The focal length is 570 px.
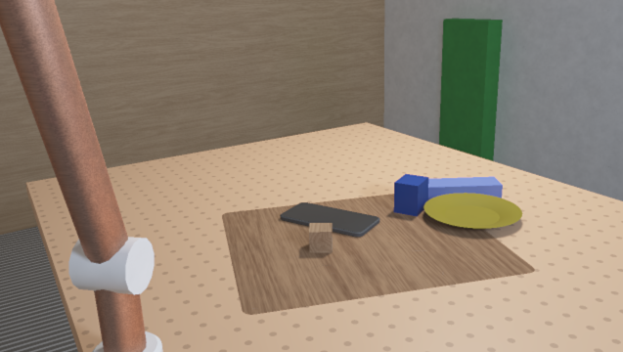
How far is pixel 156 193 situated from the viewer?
3.609ft

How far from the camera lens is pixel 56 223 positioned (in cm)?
97.1

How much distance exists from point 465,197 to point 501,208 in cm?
6.9

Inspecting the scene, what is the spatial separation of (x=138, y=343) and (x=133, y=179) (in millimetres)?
680

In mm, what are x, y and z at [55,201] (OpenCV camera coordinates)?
(-483, 49, 1072)

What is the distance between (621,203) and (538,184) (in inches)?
5.79

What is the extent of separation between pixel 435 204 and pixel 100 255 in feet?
1.989

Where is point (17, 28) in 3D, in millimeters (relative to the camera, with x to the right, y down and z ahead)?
(-208, -104, 398)

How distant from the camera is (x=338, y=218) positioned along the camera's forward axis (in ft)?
3.054

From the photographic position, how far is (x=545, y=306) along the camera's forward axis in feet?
2.234

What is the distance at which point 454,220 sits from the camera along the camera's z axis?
3.016 ft

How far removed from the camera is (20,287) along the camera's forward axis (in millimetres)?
2582

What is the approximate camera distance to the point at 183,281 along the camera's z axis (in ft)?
2.513

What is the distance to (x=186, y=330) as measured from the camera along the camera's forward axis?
2.154 feet

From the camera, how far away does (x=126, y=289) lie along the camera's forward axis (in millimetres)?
515

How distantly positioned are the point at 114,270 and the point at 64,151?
0.397ft

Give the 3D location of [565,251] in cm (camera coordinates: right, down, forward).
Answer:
(35.9, 10.7, 81.3)
